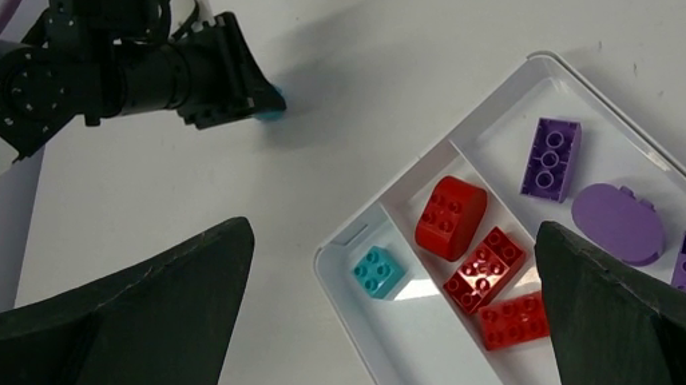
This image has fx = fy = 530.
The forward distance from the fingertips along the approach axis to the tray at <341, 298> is 0.12 m.
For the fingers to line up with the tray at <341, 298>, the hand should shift 0.05 m to the left.
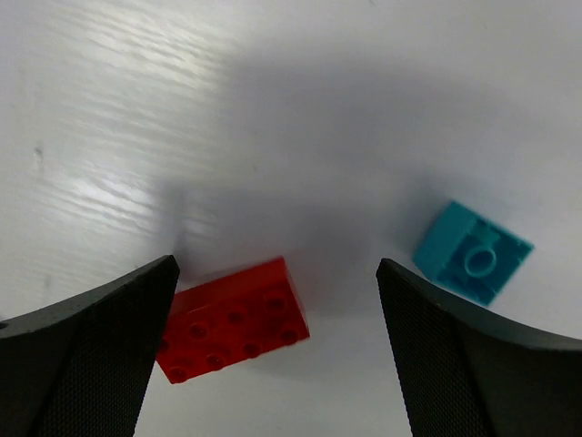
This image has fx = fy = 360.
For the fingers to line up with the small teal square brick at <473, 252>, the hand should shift 0.08 m to the right.
